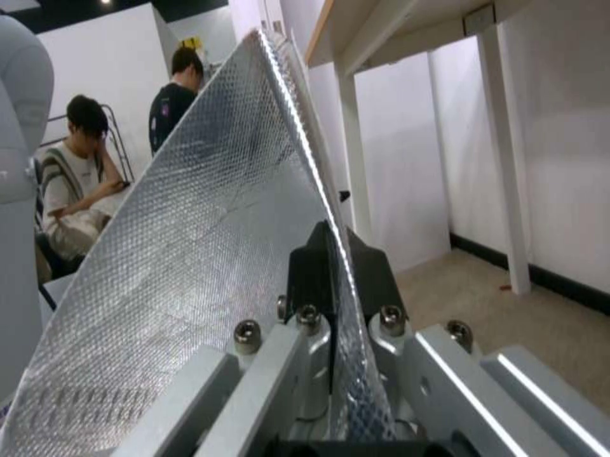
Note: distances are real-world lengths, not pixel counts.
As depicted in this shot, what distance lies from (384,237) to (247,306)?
4.242 feet

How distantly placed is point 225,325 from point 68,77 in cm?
377.7

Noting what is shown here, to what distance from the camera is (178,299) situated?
0.551 ft

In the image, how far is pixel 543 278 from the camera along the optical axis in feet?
3.28

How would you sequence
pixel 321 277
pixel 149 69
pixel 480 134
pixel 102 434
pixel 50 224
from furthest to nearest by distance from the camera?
pixel 149 69 → pixel 50 224 → pixel 480 134 → pixel 102 434 → pixel 321 277

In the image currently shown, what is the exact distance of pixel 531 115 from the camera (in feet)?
3.02

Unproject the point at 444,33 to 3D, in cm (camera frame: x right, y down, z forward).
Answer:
(37.5, -40.7, 83.3)

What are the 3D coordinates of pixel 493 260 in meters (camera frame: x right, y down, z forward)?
(0.745, 0.085, 1.227)

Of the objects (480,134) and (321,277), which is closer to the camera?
(321,277)

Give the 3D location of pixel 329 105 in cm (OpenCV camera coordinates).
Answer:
(9.8, -40.7, 132.2)

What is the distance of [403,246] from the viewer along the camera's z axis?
1426mm

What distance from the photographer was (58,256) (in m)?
1.69

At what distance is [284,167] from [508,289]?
1152 millimetres

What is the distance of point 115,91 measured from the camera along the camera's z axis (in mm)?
3051

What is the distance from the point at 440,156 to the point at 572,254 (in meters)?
0.60

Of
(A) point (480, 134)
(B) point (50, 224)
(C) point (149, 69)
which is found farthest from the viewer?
(C) point (149, 69)

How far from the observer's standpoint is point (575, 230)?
86.8cm

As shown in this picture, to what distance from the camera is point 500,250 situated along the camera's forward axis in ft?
3.89

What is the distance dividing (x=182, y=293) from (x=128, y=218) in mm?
40

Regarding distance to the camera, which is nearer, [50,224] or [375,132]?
[375,132]

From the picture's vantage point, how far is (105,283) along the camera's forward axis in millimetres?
153

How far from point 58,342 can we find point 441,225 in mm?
1489

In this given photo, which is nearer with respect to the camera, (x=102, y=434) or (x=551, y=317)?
(x=102, y=434)
